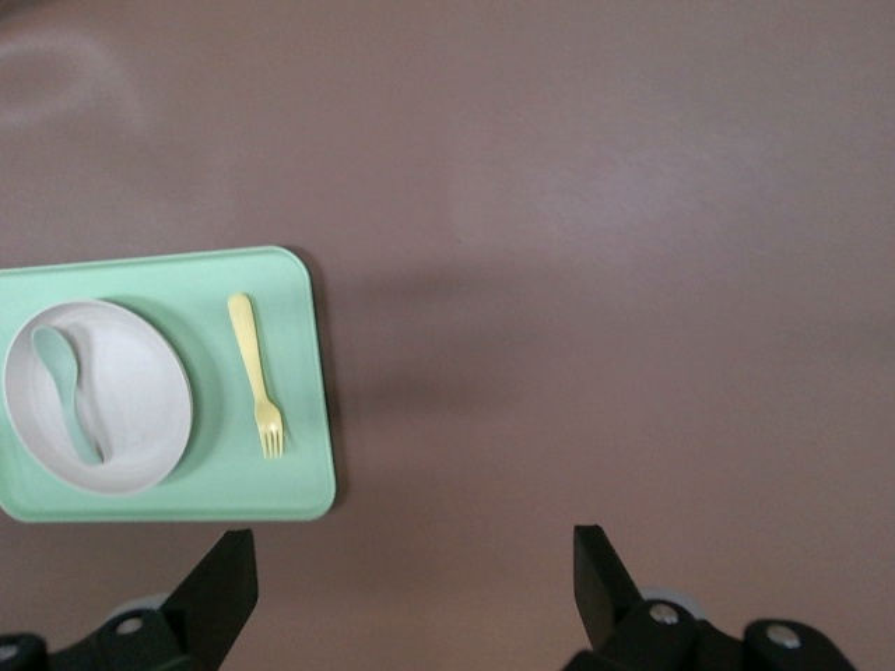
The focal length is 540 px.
Question: What's the horizontal offset of the fork at column 256, row 372 from the tool tip in this view, in centimeters? No need to be exact. Return JSON. Count right as positive.
Answer: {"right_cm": -17}

Question: What's the horizontal offset of the tray at column 301, row 462 from the tool tip in this view, in centimeters? No need to be exact. Return JSON. Positive means right.
Answer: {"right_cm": -13}

Question: How much further along its pointing direction must the tool tip go to reach the level of the fork at column 256, row 372, in centimeters? No need to be exact. Return JSON.
Answer: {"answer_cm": 35}

Question: What's the distance to the tray at column 301, row 462 from the camera position, in centimeters? No need to be exact. Return JSON.
Answer: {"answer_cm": 53}

